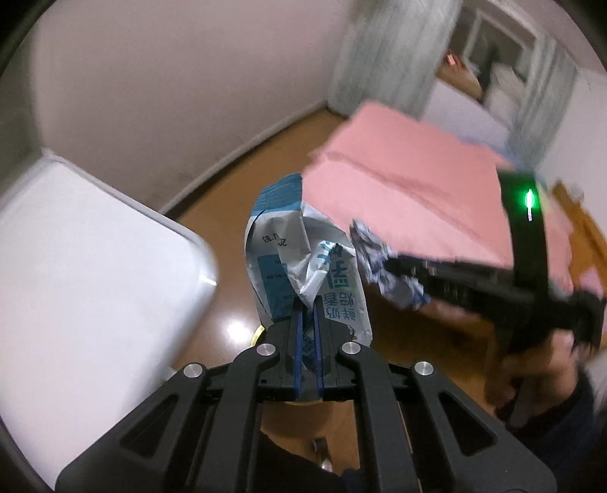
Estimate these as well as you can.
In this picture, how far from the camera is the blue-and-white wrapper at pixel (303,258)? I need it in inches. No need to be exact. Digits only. 5
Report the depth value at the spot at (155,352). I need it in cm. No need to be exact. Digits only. 11
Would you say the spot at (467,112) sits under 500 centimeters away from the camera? yes
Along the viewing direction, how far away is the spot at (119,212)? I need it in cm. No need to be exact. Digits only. 16
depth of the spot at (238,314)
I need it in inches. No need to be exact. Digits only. 31
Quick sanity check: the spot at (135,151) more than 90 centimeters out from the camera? no
